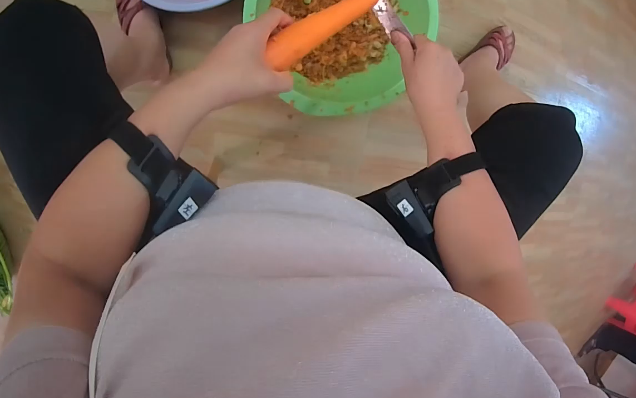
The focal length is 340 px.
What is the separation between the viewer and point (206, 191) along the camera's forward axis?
291 mm

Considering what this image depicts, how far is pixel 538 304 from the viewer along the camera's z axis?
3.985 ft

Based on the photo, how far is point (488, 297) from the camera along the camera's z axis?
0.991 feet

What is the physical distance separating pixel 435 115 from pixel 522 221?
0.167 metres

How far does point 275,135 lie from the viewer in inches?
26.90

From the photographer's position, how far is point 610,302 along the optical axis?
1.429m

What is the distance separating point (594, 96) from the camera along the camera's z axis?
823mm

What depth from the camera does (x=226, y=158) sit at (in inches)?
26.51

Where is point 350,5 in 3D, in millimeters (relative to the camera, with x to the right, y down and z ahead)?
(28, -212, 336)

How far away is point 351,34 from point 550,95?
64.0 cm

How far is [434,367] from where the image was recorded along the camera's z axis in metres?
0.162

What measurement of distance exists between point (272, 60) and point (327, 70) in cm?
34.1

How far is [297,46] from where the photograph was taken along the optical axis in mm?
326

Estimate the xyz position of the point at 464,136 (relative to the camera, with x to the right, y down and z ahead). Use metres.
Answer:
(0.163, -0.068, 0.353)

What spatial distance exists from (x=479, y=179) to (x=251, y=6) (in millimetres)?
420

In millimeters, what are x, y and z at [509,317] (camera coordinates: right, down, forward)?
(188, 132, 301)

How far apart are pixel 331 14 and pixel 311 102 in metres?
0.215
